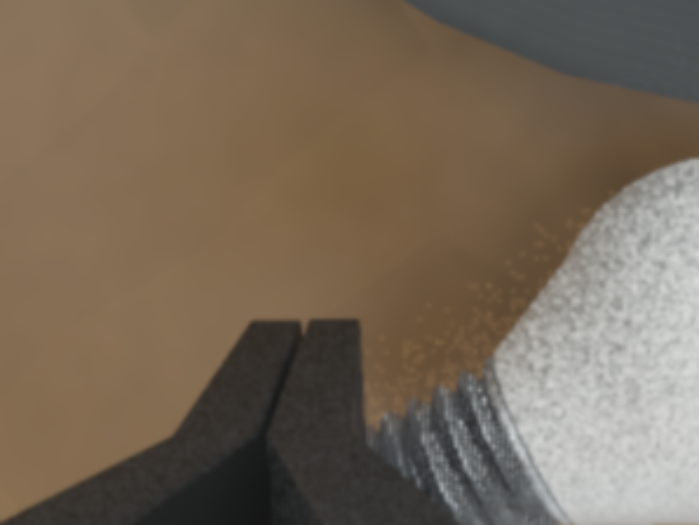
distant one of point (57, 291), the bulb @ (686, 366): Point (57, 291)
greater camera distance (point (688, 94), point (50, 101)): Point (50, 101)
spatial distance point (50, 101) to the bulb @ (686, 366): 0.10 m
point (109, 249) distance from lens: 0.16 m
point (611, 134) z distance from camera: 0.15 m
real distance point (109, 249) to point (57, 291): 0.01 m
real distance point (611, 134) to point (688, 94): 0.02 m
